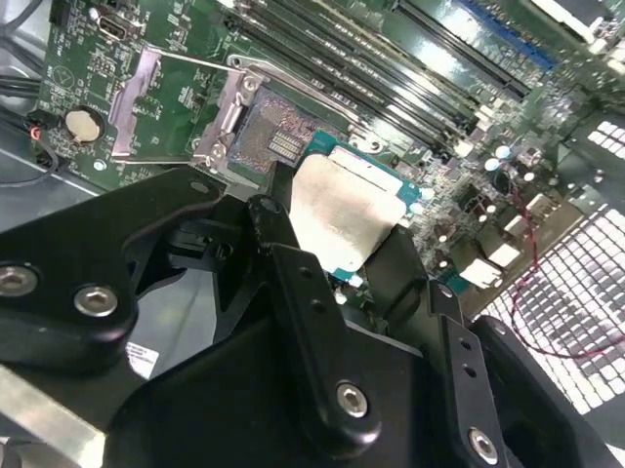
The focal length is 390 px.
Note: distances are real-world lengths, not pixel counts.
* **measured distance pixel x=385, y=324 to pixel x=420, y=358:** 3.7 cm
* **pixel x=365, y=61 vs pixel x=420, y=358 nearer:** pixel x=420, y=358
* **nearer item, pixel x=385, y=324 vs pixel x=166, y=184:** pixel x=166, y=184
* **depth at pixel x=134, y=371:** 6.4 cm
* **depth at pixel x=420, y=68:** 21.2 cm
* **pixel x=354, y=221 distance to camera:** 14.7 cm
